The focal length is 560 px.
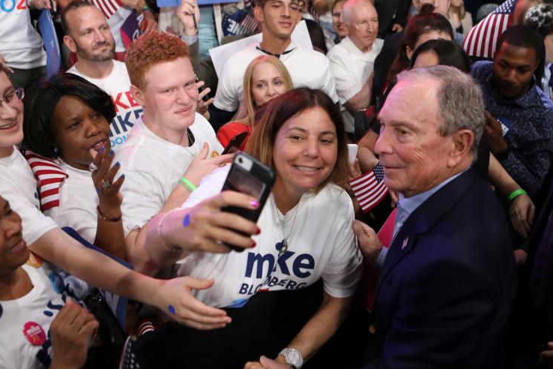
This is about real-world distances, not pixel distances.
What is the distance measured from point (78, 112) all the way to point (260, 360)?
1.45 meters

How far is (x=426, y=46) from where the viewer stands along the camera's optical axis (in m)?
3.42

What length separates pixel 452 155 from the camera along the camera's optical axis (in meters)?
1.89

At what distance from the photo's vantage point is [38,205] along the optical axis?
97.8 inches

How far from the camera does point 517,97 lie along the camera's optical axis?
129 inches

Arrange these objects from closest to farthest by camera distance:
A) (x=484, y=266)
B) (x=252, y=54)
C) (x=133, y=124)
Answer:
(x=484, y=266) < (x=133, y=124) < (x=252, y=54)

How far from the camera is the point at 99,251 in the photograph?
84.3 inches

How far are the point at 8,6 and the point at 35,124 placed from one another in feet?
5.88

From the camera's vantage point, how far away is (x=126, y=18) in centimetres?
465

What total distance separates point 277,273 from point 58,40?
3.13m

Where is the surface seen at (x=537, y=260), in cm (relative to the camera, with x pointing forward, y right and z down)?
(243, 115, 34)

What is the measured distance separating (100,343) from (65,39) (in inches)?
91.3

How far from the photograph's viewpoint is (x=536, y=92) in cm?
332

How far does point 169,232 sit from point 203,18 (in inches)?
147

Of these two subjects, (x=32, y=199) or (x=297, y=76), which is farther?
(x=297, y=76)

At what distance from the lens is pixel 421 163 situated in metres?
1.89

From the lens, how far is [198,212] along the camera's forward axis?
4.81 ft

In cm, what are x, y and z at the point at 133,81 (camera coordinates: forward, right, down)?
(273, -69, -49)

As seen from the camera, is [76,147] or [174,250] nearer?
[174,250]

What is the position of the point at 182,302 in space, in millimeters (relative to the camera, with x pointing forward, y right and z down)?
(1797, -294, 371)

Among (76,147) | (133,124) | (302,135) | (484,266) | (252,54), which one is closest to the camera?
(484,266)

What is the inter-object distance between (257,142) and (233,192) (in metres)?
0.89

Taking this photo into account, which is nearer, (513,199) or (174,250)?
(174,250)
